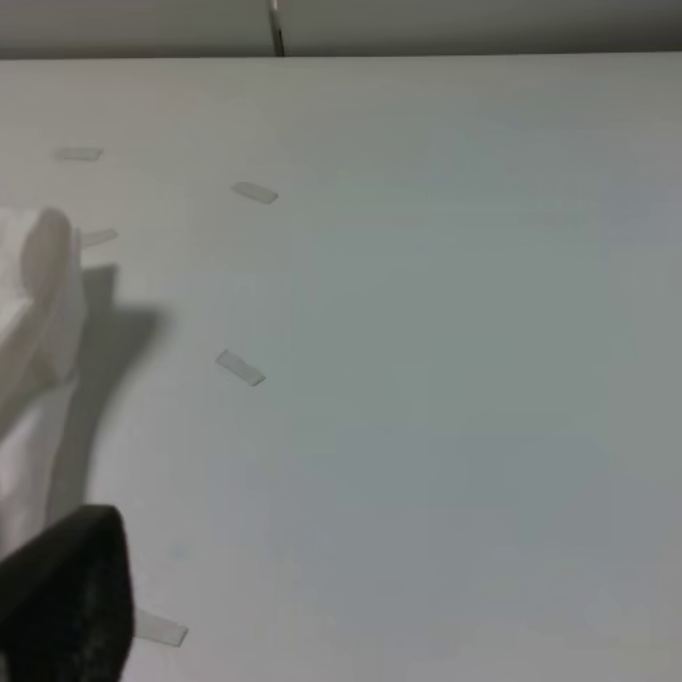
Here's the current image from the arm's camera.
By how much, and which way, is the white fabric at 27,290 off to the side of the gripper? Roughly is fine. left 20 centimeters
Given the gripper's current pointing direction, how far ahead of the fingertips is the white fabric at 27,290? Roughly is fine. 31 centimeters
